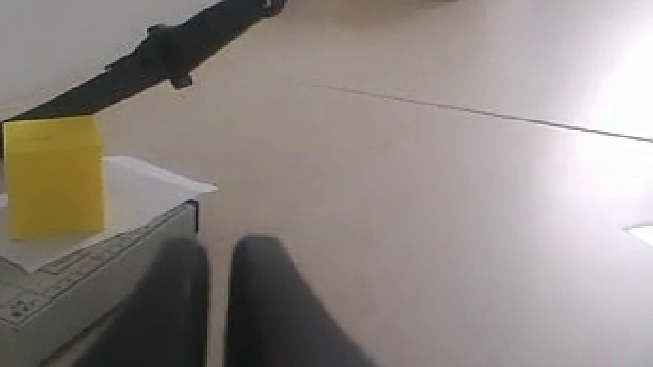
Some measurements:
Prompt: Is the yellow cube @ (51,157)'s pixel x-coordinate less than half the image width?
Response: yes

Prompt: To put the paper @ (143,191) dead centre, is aiming the camera a bit more to the right the correct fix?
Response: no

Prompt: If this photo were flipped top-to-bottom, on which side of centre would the paper @ (143,191) be: left or right?
Response: left

